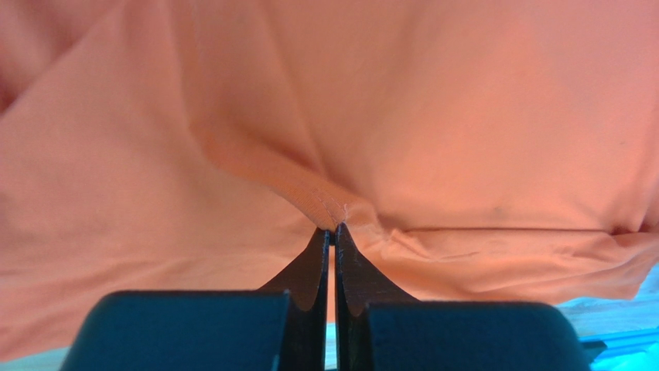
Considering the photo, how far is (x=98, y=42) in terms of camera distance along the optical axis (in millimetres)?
117

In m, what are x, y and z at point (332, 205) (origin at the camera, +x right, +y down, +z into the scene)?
(-0.001, 0.010, 0.187)

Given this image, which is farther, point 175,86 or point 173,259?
point 173,259

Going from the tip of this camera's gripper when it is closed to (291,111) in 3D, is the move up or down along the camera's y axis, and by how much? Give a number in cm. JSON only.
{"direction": "up", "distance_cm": 5.4}

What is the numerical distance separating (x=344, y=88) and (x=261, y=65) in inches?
1.58

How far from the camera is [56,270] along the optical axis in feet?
0.50

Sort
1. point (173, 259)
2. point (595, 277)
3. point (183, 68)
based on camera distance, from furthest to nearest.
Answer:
point (595, 277), point (173, 259), point (183, 68)

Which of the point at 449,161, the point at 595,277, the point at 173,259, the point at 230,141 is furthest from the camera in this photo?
the point at 595,277

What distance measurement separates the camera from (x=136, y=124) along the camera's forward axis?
13.5 centimetres

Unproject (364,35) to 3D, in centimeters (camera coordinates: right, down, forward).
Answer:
(1.3, -6.7, 14.6)

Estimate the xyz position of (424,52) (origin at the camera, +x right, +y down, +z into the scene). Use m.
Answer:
(0.043, -0.065, 0.159)

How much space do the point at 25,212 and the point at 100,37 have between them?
0.08 m

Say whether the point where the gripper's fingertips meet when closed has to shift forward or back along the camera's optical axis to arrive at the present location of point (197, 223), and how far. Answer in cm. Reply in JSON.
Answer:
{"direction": "forward", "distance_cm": 2.1}

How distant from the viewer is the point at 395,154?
0.19m

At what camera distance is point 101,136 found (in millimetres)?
133

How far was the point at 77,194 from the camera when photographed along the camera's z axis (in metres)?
0.14

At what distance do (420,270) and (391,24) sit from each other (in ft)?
0.57

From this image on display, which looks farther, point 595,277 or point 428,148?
point 595,277

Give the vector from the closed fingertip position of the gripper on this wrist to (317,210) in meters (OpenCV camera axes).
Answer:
(-0.009, -0.006, 0.036)

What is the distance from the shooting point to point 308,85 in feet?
0.50

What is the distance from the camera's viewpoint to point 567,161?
0.783 ft

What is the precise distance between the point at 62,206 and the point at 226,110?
0.08 metres

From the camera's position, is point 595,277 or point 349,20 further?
point 595,277

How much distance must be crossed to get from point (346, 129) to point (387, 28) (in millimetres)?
50

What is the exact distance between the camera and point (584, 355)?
30mm

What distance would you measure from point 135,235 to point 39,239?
3.5 centimetres

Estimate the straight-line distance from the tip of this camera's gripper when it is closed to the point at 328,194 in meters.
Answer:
0.04
